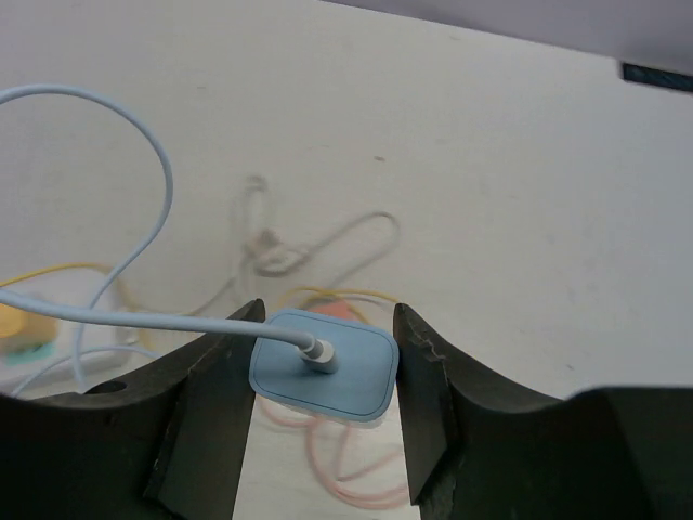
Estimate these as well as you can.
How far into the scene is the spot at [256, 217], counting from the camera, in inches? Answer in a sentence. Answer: In camera coordinates, the spot at [256, 217] has a depth of 16.0 in.
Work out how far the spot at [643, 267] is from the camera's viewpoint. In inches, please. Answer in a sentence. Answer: The camera is separated from the spot at [643, 267] by 16.5 in.
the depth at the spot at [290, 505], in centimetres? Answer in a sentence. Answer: The depth of the spot at [290, 505] is 31.9 cm.
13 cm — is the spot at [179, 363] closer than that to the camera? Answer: Yes
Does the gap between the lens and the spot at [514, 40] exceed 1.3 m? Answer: No
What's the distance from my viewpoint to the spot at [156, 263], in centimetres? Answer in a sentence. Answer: Relative to the camera, the spot at [156, 263] sits at a depth of 38.3 cm.
